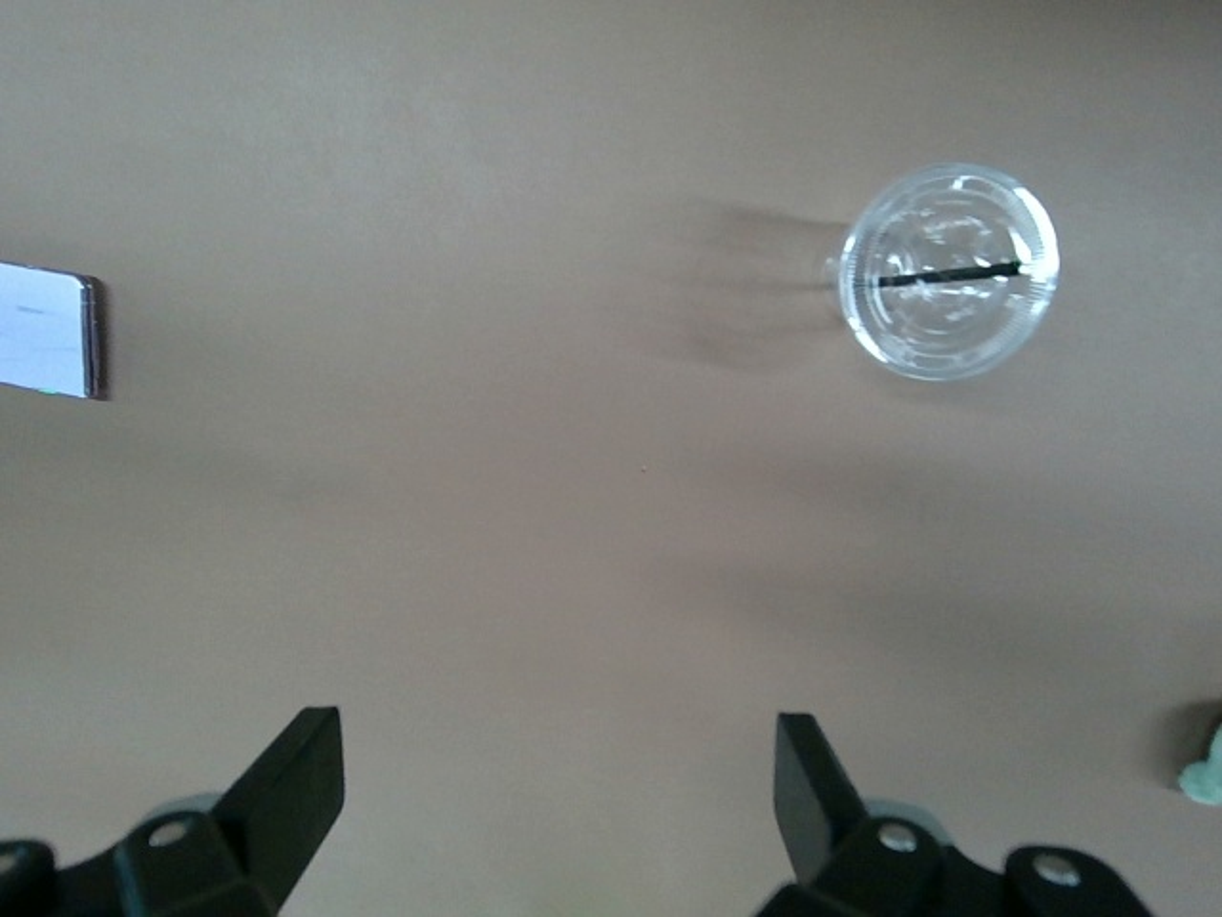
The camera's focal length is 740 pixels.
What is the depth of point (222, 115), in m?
0.48
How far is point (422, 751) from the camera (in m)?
0.59
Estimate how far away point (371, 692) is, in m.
0.58
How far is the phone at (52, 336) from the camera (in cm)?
52.2
